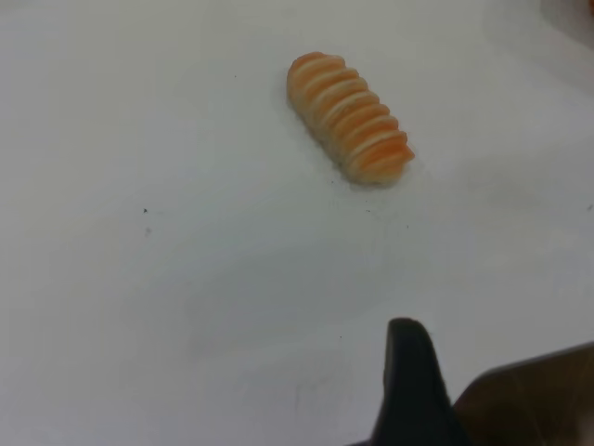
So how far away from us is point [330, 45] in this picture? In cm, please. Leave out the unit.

53.9

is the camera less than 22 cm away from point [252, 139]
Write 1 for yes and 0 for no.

0

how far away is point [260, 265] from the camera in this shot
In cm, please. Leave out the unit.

43.4

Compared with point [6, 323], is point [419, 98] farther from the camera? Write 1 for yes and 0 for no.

1

